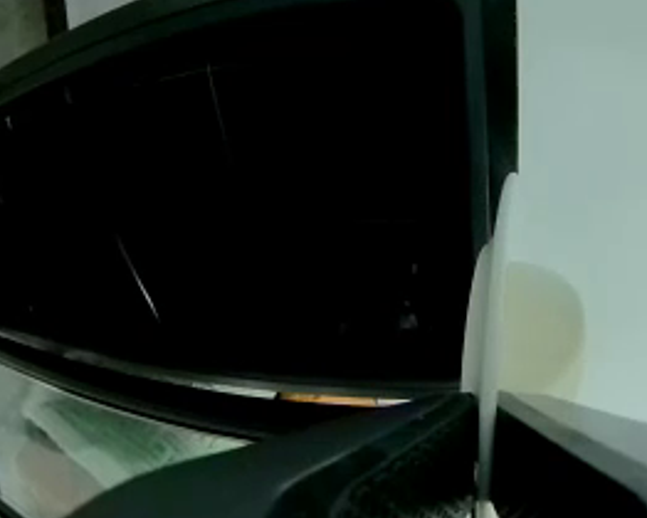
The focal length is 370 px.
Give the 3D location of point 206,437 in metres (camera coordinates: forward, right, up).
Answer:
(0.385, -0.125, -0.178)

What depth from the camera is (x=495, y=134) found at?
20.2 cm

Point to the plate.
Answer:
(482,339)

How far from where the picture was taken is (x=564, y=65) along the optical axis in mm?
487

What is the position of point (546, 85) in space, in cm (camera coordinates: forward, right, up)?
(50.3, 35.9, 29.8)

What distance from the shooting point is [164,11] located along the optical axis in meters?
0.236

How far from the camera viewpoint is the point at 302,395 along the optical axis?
36.8 cm

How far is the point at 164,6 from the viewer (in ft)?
0.768

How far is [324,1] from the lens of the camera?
0.201 meters

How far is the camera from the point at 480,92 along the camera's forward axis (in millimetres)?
193

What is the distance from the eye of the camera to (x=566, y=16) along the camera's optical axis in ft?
1.464
